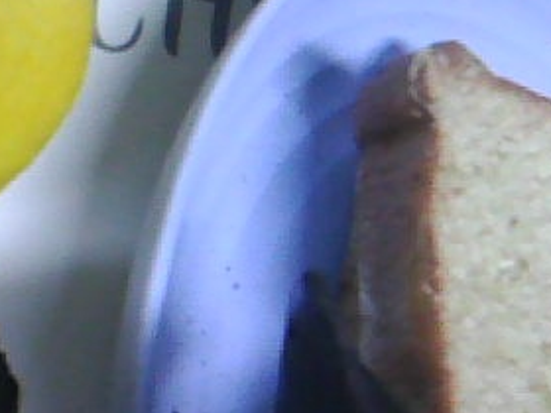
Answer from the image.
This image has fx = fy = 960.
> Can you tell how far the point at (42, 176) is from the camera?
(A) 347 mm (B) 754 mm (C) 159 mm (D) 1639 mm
C
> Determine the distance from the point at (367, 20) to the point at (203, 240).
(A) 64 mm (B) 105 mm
A
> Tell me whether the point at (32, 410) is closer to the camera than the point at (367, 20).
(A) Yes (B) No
A
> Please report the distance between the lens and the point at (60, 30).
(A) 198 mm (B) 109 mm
B
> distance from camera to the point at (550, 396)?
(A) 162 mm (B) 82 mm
A
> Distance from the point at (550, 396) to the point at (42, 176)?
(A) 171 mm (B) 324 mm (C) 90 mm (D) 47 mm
C
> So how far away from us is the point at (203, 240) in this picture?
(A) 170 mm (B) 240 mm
A
